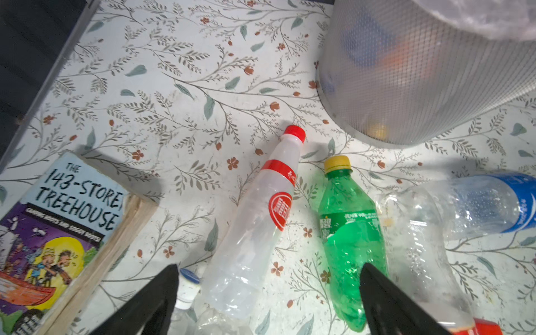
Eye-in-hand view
If the white red-labelled bottle located at (x=233, y=277)'s image x-coordinate (increasing rightward) were mistakenly reported using the green bottle located at (x=352, y=237)'s, would the value be too small or too large?
too large
Which edge should a side-to-side scan start from, right or left, if the book is meant to come ahead of the green bottle located at (x=352, y=237)?
left
Turned a quarter turn counterclockwise, would the book sit above the white red-labelled bottle located at (x=233, y=277) in the picture?
no
